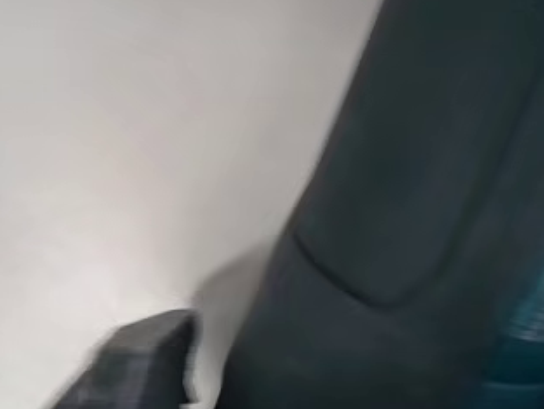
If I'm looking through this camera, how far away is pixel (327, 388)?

7.4 cm.

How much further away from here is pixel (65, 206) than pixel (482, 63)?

3.9 cm.

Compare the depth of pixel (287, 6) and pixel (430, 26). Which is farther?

Pixel (287, 6).

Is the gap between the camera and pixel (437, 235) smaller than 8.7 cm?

Yep.

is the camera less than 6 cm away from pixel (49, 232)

Nope.

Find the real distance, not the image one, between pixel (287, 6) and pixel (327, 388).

4.8 cm.

